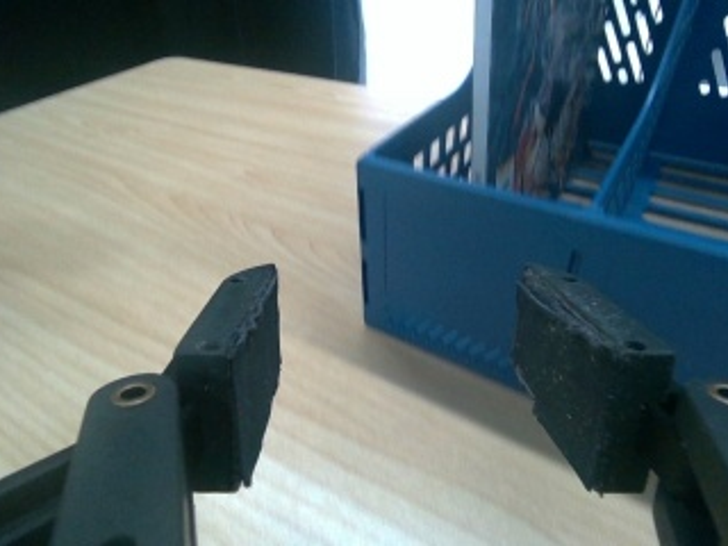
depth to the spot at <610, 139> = 368 millimeters
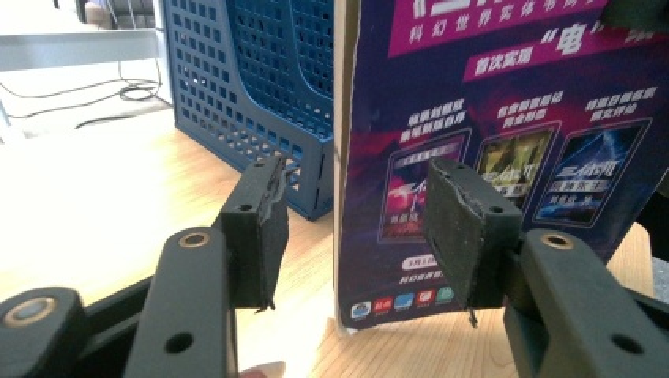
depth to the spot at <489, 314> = 276 millimeters
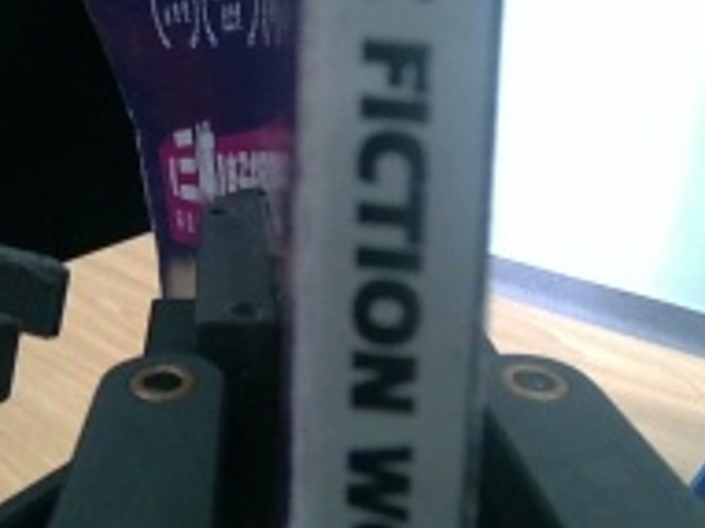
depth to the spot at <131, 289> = 611 millimeters
